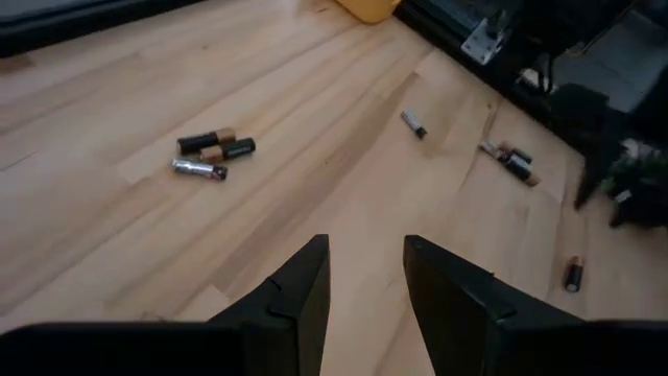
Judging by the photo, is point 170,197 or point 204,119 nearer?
point 170,197

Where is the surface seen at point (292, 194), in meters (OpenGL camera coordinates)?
(-0.039, -0.003, -0.306)

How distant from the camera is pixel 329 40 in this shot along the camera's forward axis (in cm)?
46.7

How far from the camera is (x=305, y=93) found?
38.8cm

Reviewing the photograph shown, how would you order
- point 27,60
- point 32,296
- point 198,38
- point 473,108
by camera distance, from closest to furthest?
point 32,296
point 27,60
point 198,38
point 473,108

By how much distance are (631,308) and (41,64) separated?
0.660 m

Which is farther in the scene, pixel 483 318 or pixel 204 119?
pixel 204 119

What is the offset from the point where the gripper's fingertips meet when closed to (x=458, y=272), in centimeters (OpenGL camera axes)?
(1.8, 0.0, 3.2)

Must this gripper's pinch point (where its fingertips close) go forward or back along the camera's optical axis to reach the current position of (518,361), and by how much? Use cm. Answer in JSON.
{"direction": "back", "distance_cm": 5.8}

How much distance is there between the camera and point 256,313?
60mm

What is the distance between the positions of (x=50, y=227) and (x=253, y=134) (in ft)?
0.561

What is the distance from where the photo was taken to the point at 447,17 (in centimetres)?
61.5

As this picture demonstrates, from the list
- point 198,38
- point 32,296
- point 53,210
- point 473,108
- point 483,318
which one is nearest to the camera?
point 483,318

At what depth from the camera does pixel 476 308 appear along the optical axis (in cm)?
6.3

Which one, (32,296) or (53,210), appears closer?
(32,296)

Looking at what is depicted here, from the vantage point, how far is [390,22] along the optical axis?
566 millimetres

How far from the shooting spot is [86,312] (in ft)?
0.668

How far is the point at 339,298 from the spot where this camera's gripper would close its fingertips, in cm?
17.3

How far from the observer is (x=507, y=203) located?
417 millimetres

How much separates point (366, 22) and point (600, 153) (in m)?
0.375

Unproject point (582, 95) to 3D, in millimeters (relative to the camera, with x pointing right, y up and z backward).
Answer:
(217, 84, -295)

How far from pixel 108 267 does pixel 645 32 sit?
5.292 m

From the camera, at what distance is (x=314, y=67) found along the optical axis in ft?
1.384

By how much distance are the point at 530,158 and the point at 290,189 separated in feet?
1.163

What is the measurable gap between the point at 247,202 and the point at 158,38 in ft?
0.697

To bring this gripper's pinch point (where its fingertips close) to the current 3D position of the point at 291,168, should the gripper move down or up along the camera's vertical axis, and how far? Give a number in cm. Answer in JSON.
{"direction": "up", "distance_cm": 4.0}

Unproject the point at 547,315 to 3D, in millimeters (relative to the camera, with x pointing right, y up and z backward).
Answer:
(37, -22, -59)
